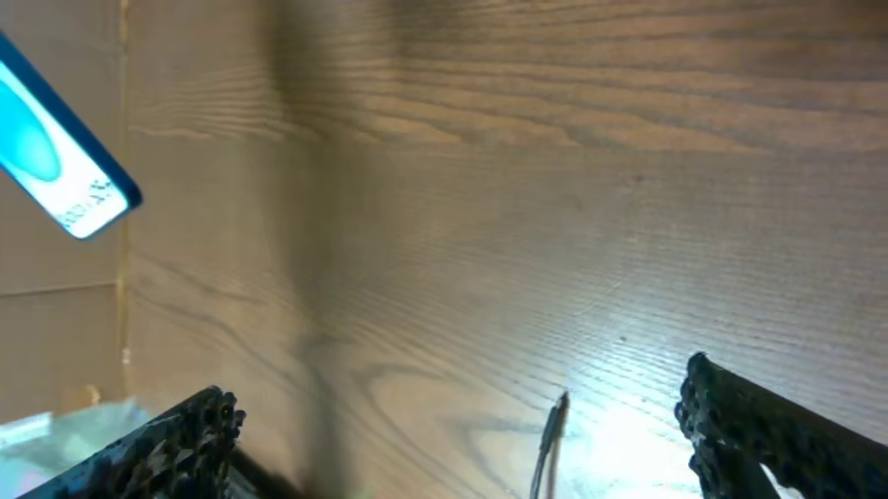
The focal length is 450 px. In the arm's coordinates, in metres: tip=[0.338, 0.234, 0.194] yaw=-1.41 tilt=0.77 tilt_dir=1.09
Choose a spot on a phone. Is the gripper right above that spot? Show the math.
Phone: at (57, 160)
Going straight down, the gripper lands at: (659, 309)
Offset right in the picture ≈ -0.196 m
Offset up in the picture ≈ 0.072 m
Picture right, in the arm's axes = (cos(yaw), sin(yaw)) = (cos(-1.41), sin(-1.41)) = (0.160, -0.987)
Picture up, in the arm's axes = (-sin(yaw), cos(yaw)) = (0.987, 0.160)
Move = offset right * picture right + offset up * picture up = -0.196 * (0.160, -0.987) + 0.072 * (0.987, 0.160) = (0.040, 0.205) m
New position = tip + move = (0.338, 0.234) + (0.040, 0.205) = (0.378, 0.439) m
Length of the move = sqrt(0.040^2 + 0.205^2) = 0.209 m
Lined up (within 0.02 m)? 0.209 >= 0.02, so no
